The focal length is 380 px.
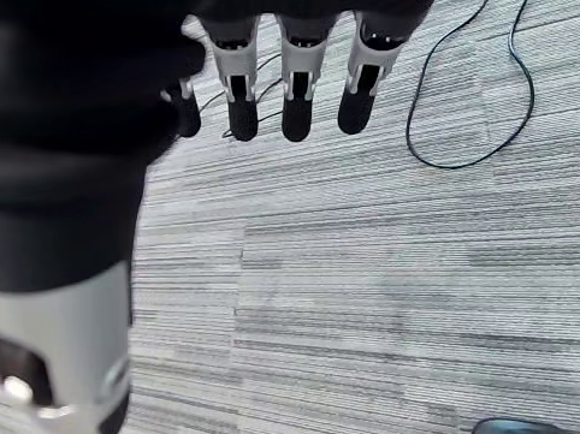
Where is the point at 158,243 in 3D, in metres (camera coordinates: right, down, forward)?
(-0.299, 0.060, 0.858)

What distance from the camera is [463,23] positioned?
685mm

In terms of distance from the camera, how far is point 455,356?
0.526 m

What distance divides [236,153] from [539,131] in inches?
22.25

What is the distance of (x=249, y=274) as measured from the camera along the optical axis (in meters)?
0.716

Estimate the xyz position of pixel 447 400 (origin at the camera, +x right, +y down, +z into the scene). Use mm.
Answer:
(214, 251, 516)

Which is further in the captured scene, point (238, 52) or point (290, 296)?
point (290, 296)

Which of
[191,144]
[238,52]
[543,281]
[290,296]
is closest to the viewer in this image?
[238,52]

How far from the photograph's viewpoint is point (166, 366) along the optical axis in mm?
739

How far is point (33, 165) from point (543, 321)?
23.26 inches

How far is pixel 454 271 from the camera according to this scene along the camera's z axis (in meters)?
0.558

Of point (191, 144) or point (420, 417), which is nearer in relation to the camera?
point (420, 417)

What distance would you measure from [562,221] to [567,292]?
9.7cm

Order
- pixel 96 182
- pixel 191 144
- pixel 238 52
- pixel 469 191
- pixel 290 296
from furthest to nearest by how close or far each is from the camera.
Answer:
pixel 191 144 → pixel 290 296 → pixel 469 191 → pixel 238 52 → pixel 96 182

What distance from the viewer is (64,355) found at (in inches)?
2.72

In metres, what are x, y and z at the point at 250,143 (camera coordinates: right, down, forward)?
(-0.086, -0.162, 0.826)

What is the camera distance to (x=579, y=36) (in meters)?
0.585

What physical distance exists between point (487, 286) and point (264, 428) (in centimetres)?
41.4

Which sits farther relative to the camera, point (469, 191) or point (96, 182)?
point (469, 191)

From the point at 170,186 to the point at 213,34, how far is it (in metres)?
0.815

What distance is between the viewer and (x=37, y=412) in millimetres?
74

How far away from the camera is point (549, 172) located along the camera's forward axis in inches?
21.46

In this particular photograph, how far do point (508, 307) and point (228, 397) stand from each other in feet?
1.550
